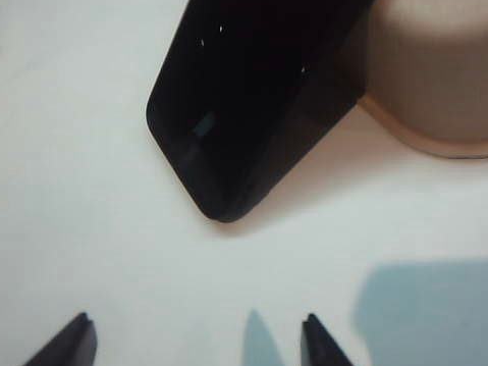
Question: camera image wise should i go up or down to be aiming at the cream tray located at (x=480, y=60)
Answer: up

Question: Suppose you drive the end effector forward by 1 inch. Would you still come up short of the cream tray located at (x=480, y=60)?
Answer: yes

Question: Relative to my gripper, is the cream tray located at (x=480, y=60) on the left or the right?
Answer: right

